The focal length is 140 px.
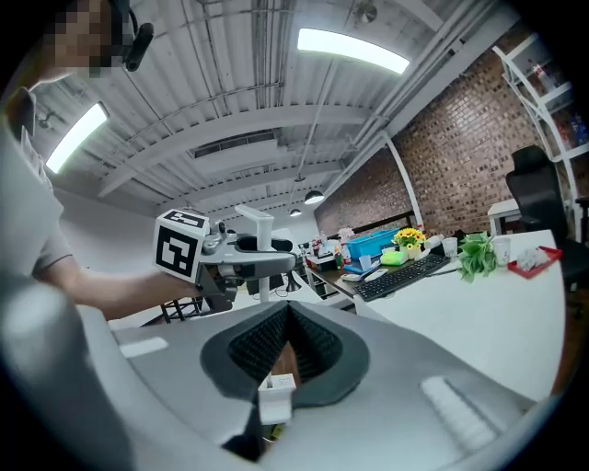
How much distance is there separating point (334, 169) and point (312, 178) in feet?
3.406

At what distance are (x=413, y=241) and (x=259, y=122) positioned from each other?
214.8 centimetres

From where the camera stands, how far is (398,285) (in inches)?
16.36

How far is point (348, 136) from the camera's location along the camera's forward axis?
2479 mm

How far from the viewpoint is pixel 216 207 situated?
4.797 m

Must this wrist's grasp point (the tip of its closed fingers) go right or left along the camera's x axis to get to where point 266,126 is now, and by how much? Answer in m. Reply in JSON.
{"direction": "left", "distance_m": 0.342}

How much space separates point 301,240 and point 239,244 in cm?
525.6

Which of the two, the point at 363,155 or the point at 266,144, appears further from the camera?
the point at 363,155

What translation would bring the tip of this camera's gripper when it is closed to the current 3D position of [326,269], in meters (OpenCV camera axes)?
(0.283, 0.239, 0.941)

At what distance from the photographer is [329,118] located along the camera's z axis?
1776 mm

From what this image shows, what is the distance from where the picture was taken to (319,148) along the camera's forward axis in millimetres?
2618

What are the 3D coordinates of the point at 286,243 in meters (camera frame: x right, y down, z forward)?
(-0.007, 0.020, 0.236)

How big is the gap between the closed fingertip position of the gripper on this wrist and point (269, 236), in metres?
0.108

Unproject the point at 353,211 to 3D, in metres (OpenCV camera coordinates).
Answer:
(1.917, -0.632, 3.993)

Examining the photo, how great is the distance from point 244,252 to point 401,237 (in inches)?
33.66

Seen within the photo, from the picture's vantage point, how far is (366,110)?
188.3cm

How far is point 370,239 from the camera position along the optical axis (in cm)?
96.8

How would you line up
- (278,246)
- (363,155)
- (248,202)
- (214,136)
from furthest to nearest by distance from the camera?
(248,202)
(363,155)
(214,136)
(278,246)

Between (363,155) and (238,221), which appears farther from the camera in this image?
(238,221)

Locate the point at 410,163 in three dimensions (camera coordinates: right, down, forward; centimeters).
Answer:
(208.6, -119.3, 182.4)

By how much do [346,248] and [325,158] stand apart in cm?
342.9

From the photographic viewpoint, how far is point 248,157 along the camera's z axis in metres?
2.252

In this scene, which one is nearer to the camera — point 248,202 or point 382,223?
point 382,223

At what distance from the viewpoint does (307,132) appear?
2.398m

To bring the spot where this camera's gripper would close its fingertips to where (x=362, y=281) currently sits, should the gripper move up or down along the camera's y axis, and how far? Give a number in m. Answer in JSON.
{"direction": "down", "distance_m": 0.191}

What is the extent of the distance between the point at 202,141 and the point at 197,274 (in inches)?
87.77

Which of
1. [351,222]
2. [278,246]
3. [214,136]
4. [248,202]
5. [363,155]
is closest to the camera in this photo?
[278,246]
